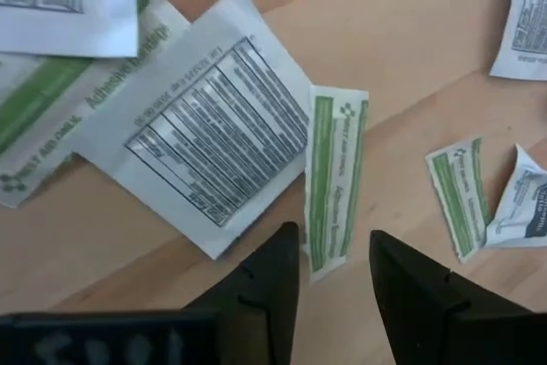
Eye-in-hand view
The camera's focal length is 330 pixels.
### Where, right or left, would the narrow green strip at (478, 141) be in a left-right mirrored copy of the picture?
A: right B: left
B

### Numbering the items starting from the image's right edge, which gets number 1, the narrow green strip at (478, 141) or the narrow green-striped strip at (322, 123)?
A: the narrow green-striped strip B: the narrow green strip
B

